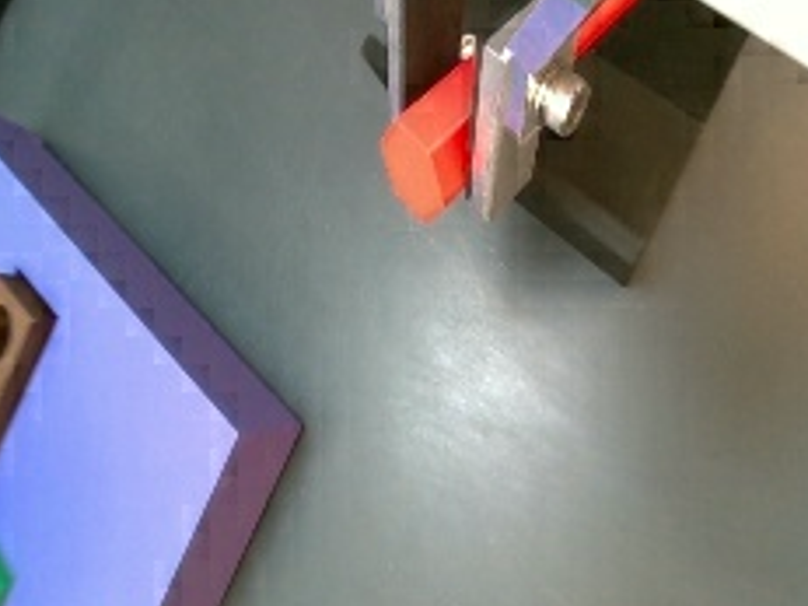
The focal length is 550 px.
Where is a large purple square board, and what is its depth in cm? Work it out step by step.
Location: (141, 464)
Edges: (19, 408), (285, 408)
Size in the image = 285 - 19 = 266 px
Physical size ≈ 11.5 cm
Depth = focal length × physical size / size in the image = 550 × 11.5 / 266 = 23.8 cm
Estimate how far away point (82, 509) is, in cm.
22.3
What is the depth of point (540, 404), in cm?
22.8
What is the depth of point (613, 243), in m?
0.18
